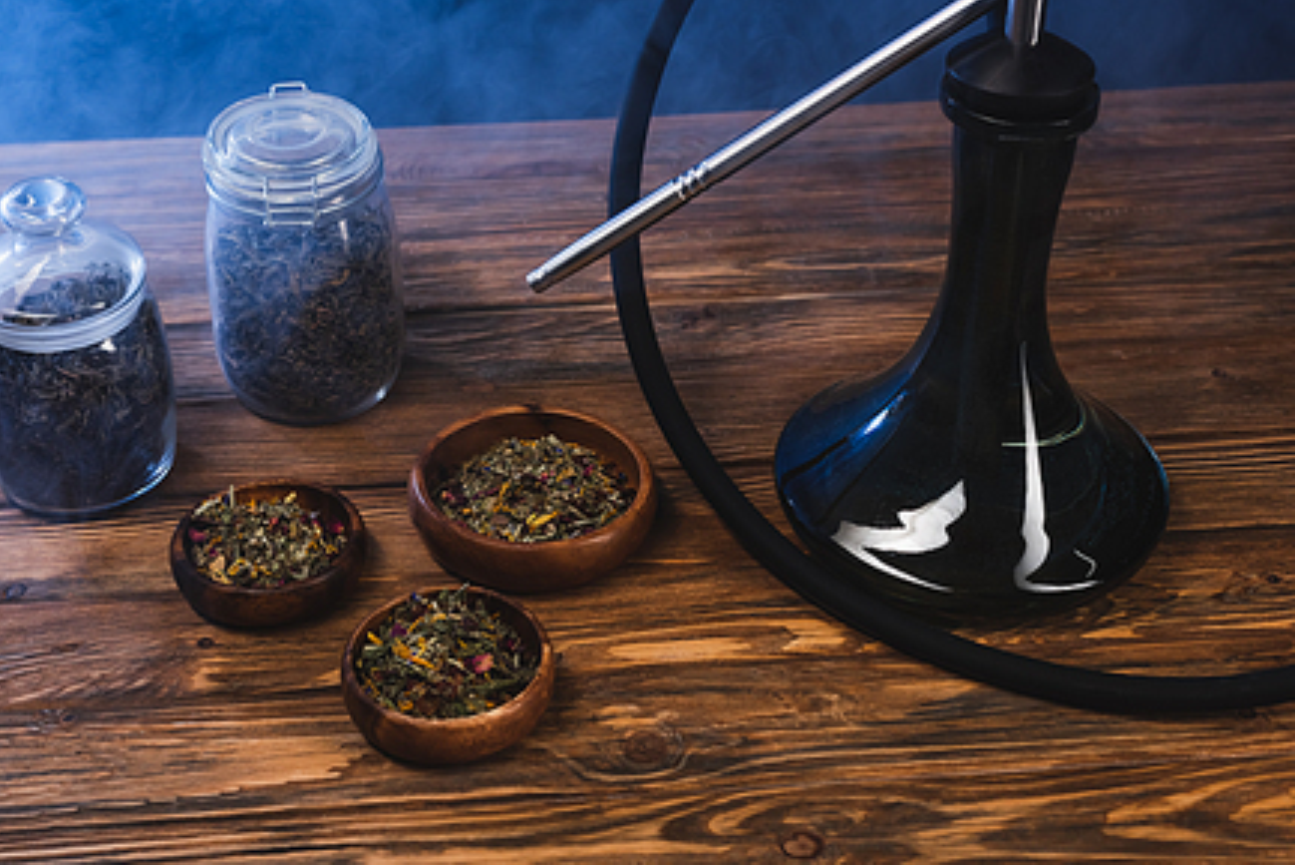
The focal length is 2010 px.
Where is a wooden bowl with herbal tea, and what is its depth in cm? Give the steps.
Pixel: (530, 498)
Endpoints: (408, 498), (653, 498)
Size in pixels = 653 - 408 = 245 px
Actual size ≈ 11.9 cm
Depth = focal length * actual size / size in pixels = 2010 * 11.9 / 245 = 97.6 cm
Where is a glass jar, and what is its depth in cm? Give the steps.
Pixel: (67, 357)
Endpoints: (37, 181), (91, 513)
Size in pixels = sqrt((91 - 37)^2 + (513 - 181)^2) = 336 px
Actual size ≈ 16.3 cm
Depth = focal length * actual size / size in pixels = 2010 * 16.3 / 336 = 97.5 cm
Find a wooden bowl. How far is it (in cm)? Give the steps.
Pixel: (527, 555)
Endpoints: (408, 501), (653, 510)
Size in pixels = sqrt((653 - 408)^2 + (510 - 501)^2) = 245 px
Actual size ≈ 11.5 cm
Depth = focal length * actual size / size in pixels = 2010 * 11.5 / 245 = 94.3 cm
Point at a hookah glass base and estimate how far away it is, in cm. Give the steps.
Pixel: (985, 390)
Endpoints: (955, 618), (1027, 49)
Size in pixels = sqrt((1027 - 955)^2 + (618 - 49)^2) = 574 px
Actual size ≈ 26.7 cm
Depth = focal length * actual size / size in pixels = 2010 * 26.7 / 574 = 93.5 cm
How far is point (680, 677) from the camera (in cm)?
91.2
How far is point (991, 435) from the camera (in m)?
0.942
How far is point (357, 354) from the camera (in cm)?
106.6
